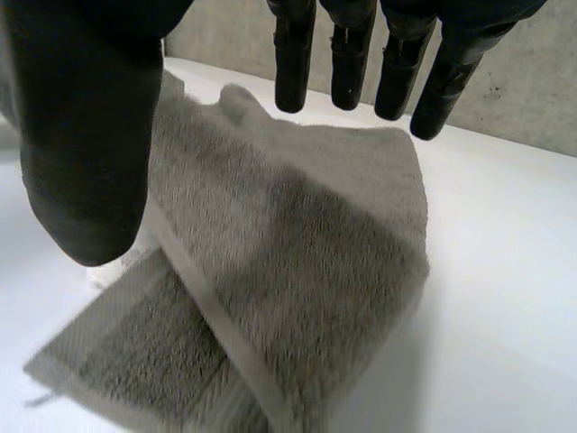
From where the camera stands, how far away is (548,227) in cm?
37.3

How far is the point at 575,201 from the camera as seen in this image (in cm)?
43.1

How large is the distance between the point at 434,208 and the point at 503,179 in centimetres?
16.0

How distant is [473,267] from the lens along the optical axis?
31.0 centimetres

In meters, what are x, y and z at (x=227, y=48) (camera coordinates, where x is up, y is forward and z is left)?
(0.394, 0.842, 0.137)

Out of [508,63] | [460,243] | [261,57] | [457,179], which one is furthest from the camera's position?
[261,57]

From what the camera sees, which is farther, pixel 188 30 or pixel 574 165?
pixel 188 30

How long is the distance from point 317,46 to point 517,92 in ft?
1.240

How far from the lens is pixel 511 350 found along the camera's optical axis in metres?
0.244

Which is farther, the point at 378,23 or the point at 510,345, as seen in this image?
the point at 378,23

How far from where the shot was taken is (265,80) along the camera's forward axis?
80.0cm

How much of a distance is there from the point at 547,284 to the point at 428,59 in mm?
478

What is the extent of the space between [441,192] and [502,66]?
0.334 metres

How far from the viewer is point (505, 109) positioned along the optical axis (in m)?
0.605

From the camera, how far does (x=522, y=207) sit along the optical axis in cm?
40.4

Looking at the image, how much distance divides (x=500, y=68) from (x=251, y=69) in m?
0.509

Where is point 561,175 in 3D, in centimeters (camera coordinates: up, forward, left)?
(5.4, 49.8, -39.1)

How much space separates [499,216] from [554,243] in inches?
2.17

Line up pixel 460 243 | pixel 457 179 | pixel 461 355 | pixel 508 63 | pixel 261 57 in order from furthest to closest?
pixel 261 57 > pixel 508 63 > pixel 457 179 > pixel 460 243 > pixel 461 355

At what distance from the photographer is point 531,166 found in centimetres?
51.6

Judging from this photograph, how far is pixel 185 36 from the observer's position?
0.893 m

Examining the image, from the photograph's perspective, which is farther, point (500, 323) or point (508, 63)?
point (508, 63)

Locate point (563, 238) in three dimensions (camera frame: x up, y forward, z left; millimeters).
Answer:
(-25, 358, -284)
